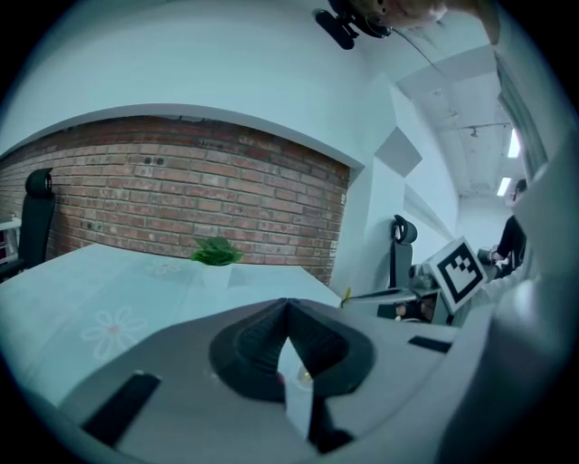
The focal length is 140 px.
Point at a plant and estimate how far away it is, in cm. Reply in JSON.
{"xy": [215, 252], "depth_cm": 35.5}
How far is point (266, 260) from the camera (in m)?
0.703
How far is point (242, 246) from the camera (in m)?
0.648
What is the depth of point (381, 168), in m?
0.677
